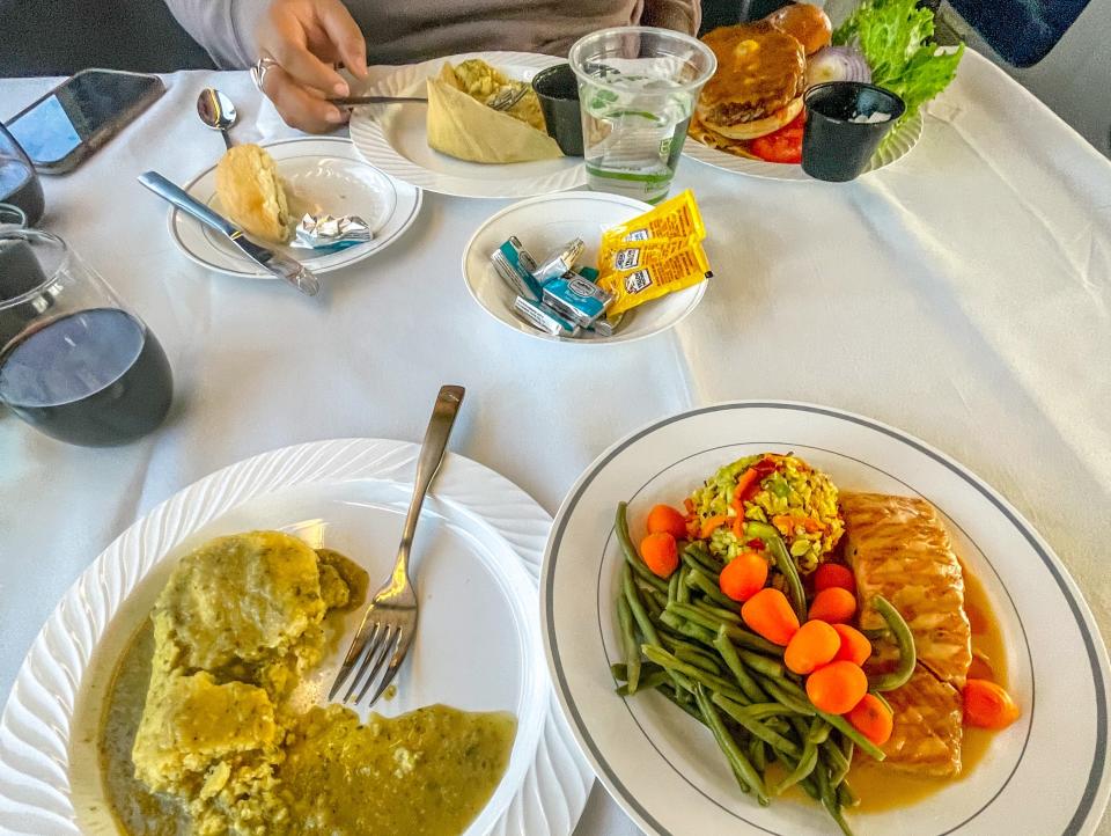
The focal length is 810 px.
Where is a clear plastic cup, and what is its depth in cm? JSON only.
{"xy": [638, 105], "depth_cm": 50.7}
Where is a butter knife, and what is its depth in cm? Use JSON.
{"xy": [234, 234], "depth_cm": 50.6}
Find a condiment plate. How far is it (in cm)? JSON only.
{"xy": [310, 192], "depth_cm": 56.5}
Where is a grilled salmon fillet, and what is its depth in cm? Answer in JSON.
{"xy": [910, 576], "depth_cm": 34.8}
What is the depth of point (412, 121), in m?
0.625
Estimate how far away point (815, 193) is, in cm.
56.4
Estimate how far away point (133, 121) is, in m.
0.616
